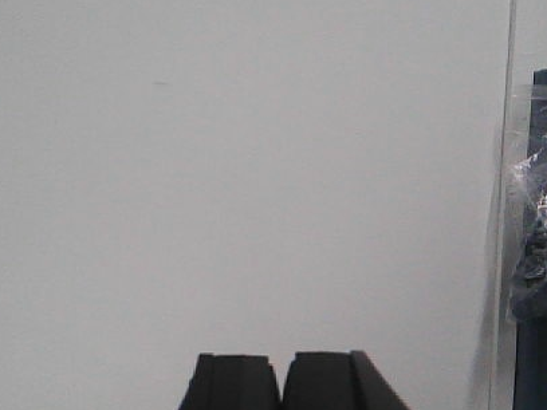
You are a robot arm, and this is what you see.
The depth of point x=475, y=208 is 78.5cm.
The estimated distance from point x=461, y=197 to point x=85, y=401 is 51.0cm.
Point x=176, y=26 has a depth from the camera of 76.4cm.
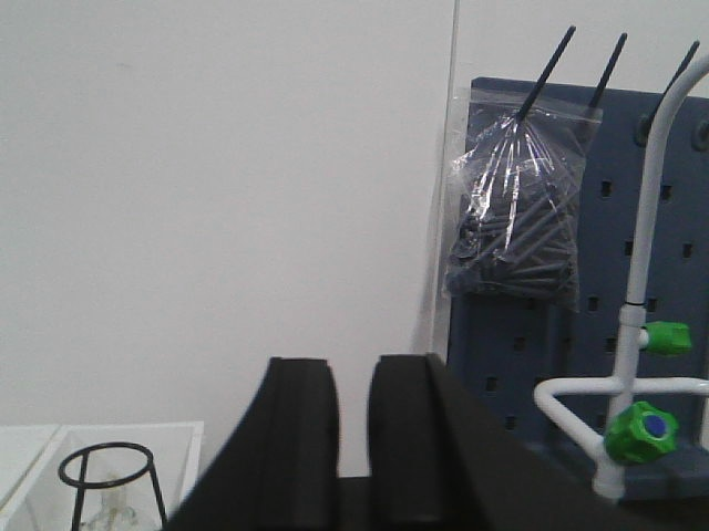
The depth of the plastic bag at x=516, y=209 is 67.5cm.
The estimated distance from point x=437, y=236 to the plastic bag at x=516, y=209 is 11.3cm.
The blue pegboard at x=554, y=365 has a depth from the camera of 76.6cm.
